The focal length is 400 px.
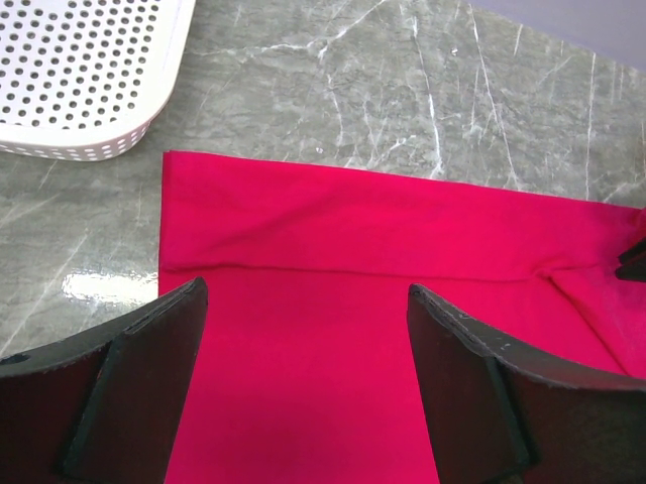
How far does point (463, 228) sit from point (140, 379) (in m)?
0.398

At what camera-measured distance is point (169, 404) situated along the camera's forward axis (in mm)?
114

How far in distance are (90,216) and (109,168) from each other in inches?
1.72

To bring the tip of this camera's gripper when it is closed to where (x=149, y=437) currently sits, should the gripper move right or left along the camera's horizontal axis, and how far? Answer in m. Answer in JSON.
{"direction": "left", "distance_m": 0.039}

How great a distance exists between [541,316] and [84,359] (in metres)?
0.480

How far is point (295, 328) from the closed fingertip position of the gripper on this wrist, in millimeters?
208

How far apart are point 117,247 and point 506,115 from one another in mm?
481

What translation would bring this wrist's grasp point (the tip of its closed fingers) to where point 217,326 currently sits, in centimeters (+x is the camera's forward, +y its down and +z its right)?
(17.8, 5.0, -8.0)

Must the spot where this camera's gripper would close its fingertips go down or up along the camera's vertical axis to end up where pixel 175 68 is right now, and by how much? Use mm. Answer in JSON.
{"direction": "up", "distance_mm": 144}

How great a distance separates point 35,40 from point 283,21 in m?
0.232

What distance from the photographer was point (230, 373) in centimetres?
32.2

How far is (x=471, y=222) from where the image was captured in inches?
17.40

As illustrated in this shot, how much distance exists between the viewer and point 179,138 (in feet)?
1.166

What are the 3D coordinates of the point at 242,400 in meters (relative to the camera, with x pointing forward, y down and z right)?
(0.320, 0.127, -0.064)

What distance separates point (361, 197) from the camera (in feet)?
1.311

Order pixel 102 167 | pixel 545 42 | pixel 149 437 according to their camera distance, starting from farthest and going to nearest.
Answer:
pixel 545 42 > pixel 102 167 > pixel 149 437

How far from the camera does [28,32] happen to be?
1.084 ft

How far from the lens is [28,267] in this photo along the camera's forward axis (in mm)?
293

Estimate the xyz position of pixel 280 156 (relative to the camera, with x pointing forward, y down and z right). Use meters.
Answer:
(0.386, -0.086, -0.040)

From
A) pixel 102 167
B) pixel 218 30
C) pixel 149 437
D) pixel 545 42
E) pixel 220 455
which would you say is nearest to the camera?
pixel 149 437

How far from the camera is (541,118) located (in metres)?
0.535

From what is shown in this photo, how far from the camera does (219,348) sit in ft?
1.061

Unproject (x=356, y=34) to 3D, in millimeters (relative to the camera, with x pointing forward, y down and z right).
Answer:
(457, -244, 41)

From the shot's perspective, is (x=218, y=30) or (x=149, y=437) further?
(x=218, y=30)

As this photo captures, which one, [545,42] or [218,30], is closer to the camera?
[218,30]

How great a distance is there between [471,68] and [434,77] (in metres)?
0.067

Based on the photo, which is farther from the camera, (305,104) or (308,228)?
(305,104)
